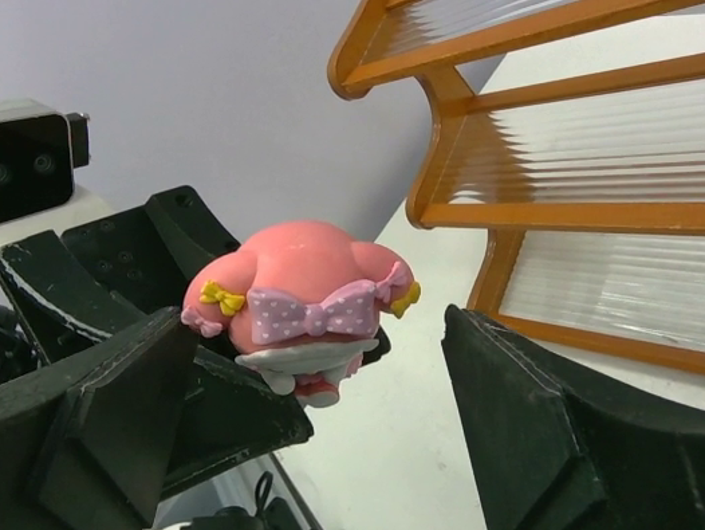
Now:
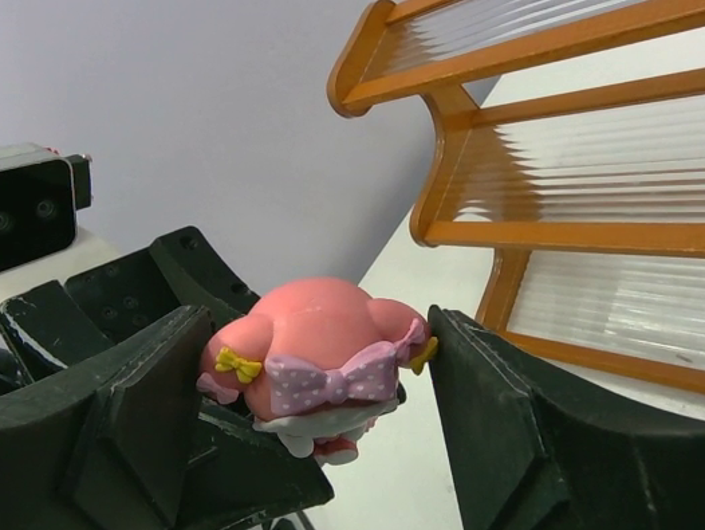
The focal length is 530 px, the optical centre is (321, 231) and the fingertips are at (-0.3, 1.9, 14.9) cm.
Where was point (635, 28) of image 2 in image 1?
[626, 9]
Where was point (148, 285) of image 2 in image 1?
[142, 241]
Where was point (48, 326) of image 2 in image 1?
[44, 273]
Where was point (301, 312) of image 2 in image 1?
[285, 249]
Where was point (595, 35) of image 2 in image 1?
[587, 16]
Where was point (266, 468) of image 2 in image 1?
[248, 408]
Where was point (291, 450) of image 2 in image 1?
[272, 386]
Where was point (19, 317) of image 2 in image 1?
[14, 262]
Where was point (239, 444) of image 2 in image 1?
[223, 384]
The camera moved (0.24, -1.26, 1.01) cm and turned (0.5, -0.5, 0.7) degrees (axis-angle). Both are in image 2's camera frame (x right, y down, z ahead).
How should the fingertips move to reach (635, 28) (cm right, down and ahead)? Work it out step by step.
In image 1: (626, 9)
Lens distortion: small
Corrected for the turn = (626, 9) rotated by (-0.5, 0.5, -0.7) degrees = (628, 10)
Disparity in y = 10 - 28 = -18 px
Pixels from centre = 10 - 231 = -221 px
Depth = (focal length * move down - pixels from centre * move ahead) / disparity = (530 * (-1.26) - (-221) * 1.01) / (-18) = (-667.8 - (-223.21)) / (-18) = -444.59 / (-18) = 24.7 cm
Right of the camera: about 14.9 cm
Down from the camera: about -9.6 cm
Offset = (right, down, depth) - fingertips = (14.9, -9.6, 24.7) - (-0.3, 1.9, 14.9) = (15.2, -11.5, 9.8) cm
Is that point where the fingertips would close? no
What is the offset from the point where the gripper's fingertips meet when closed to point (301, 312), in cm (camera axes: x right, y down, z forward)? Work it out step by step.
In image 1: (285, 249)
Lens distortion: small
Corrected for the turn = (285, 249) rotated by (-0.5, 0.5, -0.7) degrees = (290, 254)
Disparity in y = 254 - 312 = -58 px
Pixels from centre = 254 - 231 = 23 px
Depth = (focal length * move down - pixels from centre * move ahead) / disparity = (530 * (-1.26) - 23 * 1.01) / (-58) = (-667.8 - 23.23) / (-58) = -691.03 / (-58) = 11.9 cm
Right of the camera = (x - centre x) * depth / focal length = (301 - 321) * 11.9 / 530 = -0.4 cm
Down from the camera = (y - centre y) * depth / focal length = (312 - 231) * 11.9 / 530 = 1.8 cm
Offset = (right, down, depth) - fingertips = (-0.4, 1.8, 11.9) - (-0.3, 1.9, 14.9) = (-0.1, -0.1, -3.0) cm
Is that point where the fingertips would close? no
